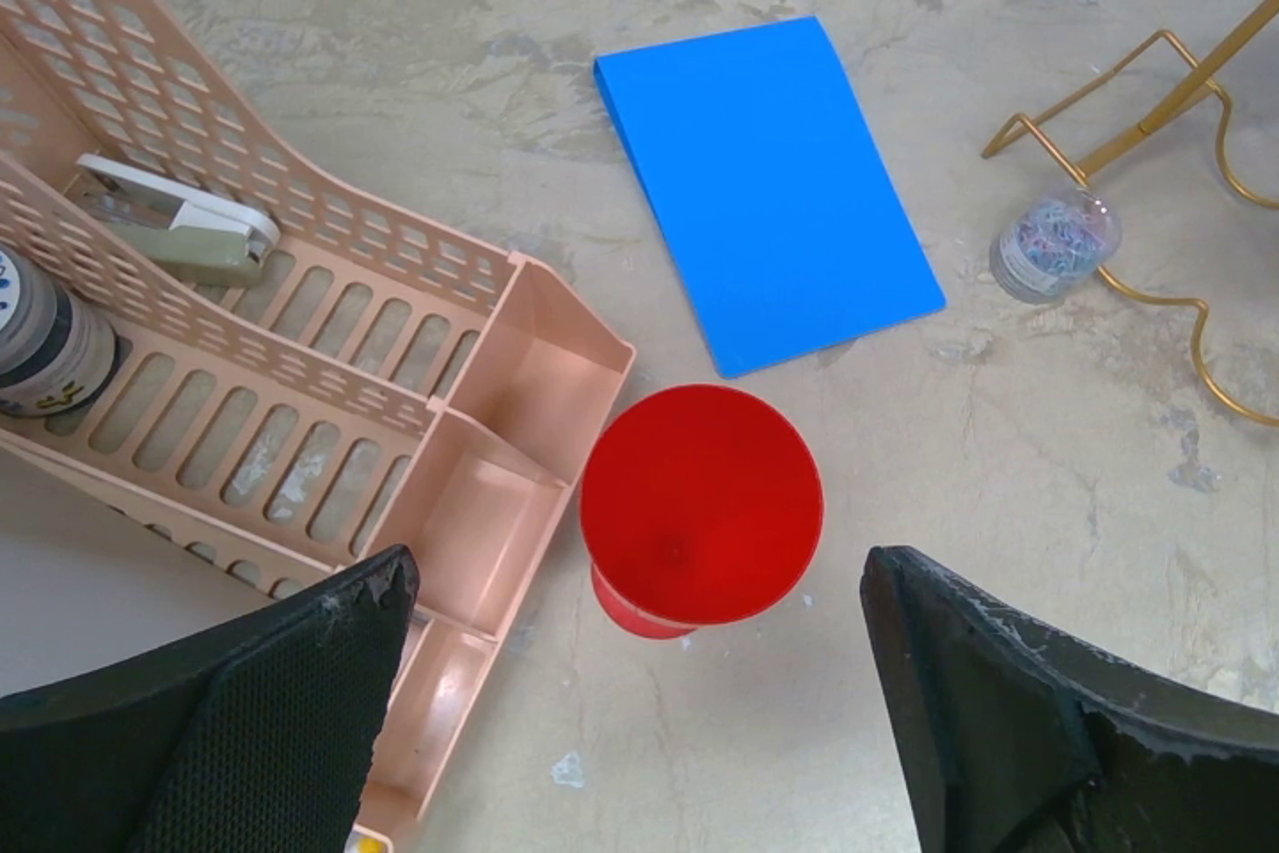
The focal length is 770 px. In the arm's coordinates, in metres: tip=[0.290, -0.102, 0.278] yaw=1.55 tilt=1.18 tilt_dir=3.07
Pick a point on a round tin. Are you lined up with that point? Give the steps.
Round tin: pixel (2, 320)
Going straight down, the gripper lands at: (606, 655)
Error right in the image ≈ -0.268 m
Error up in the image ≈ 0.127 m
Image right, in the arm's axes = (cos(yaw), sin(yaw)) = (cos(1.55), sin(1.55)) = (0.021, 1.000)
Image up, in the arm's axes = (-sin(yaw), cos(yaw)) = (-1.000, 0.021)
Move = error right · image right + error up · image up = -0.268 · (0.021, 1.000) + 0.127 · (-1.000, 0.021) = (-0.133, -0.265) m
New position = tip + move = (0.290, -0.102) + (-0.133, -0.265) = (0.157, -0.367) m
Distance to move = √((-0.133)² + (-0.265)²) = 0.297 m
Lined up (within 0.02 m)? 0.297 ≥ 0.02, so no
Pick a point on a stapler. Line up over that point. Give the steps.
Stapler: pixel (180, 221)
Going straight down, the gripper lands at: (606, 655)
Error right in the image ≈ -0.234 m
Error up in the image ≈ 0.211 m
Image right, in the arm's axes = (cos(yaw), sin(yaw)) = (cos(1.55), sin(1.55)) = (0.021, 1.000)
Image up, in the arm's axes = (-sin(yaw), cos(yaw)) = (-1.000, 0.021)
Move = error right · image right + error up · image up = -0.234 · (0.021, 1.000) + 0.211 · (-1.000, 0.021) = (-0.216, -0.230) m
New position = tip + move = (0.290, -0.102) + (-0.216, -0.230) = (0.074, -0.332) m
Distance to move = √((-0.216)² + (-0.230)²) = 0.316 m
Lined up before the move (within 0.02 m)? 0.316 ≥ 0.02, so no
